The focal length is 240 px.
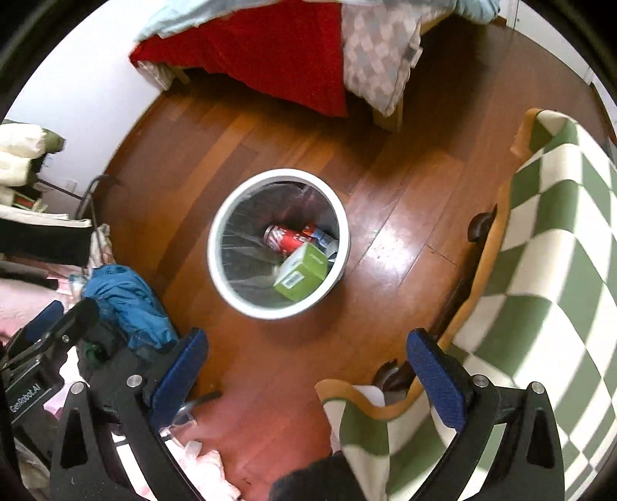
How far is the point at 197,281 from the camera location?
2.396ft

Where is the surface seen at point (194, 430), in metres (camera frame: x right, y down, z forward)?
(-0.405, 0.608, 0.634)

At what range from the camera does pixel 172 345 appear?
592 millimetres

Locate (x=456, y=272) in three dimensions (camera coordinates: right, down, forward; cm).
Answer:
(38.7, 2.5, 53.1)

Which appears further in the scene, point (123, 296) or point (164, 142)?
point (164, 142)

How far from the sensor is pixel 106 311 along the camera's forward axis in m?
0.52

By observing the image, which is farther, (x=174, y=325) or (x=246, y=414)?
(x=174, y=325)

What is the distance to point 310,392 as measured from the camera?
1.880ft

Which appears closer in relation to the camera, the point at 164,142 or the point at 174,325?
the point at 174,325

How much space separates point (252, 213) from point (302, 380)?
17.36 inches

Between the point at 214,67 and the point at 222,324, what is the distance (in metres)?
1.00

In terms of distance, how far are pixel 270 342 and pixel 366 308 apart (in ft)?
0.90

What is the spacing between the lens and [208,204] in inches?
30.76

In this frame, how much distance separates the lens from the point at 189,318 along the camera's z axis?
71.3 cm

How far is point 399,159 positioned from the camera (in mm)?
623

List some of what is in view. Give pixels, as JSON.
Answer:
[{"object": "checked blanket", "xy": [540, 247]}]

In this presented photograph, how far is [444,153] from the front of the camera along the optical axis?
58.7 centimetres

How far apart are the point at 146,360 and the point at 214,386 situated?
250 mm
